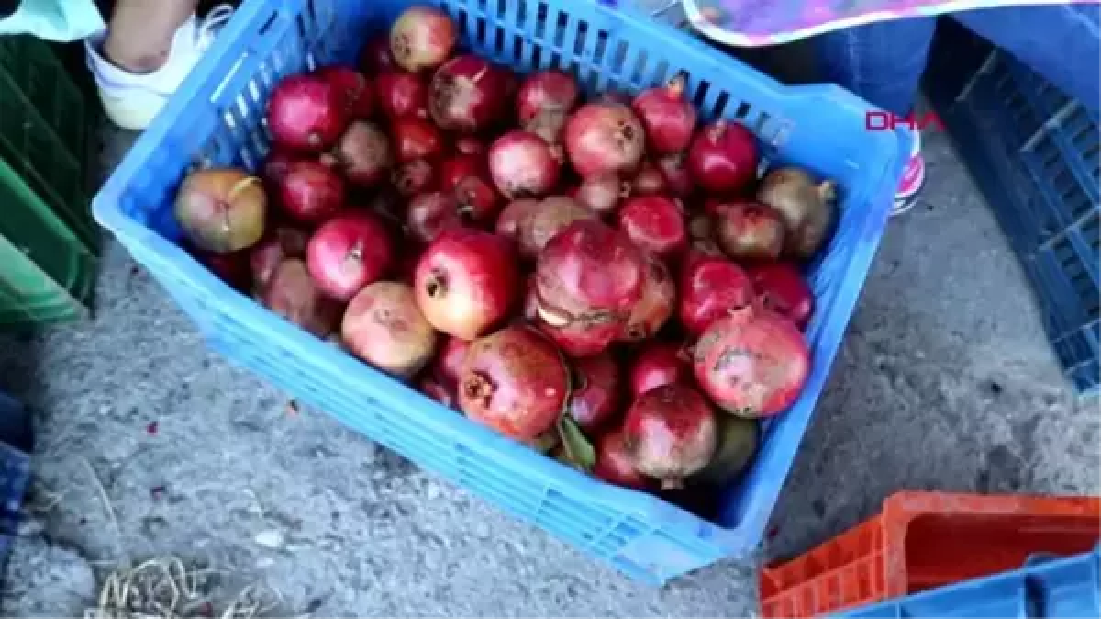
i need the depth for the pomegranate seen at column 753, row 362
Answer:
1.47 meters
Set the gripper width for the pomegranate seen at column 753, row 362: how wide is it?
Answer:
0.09 meters
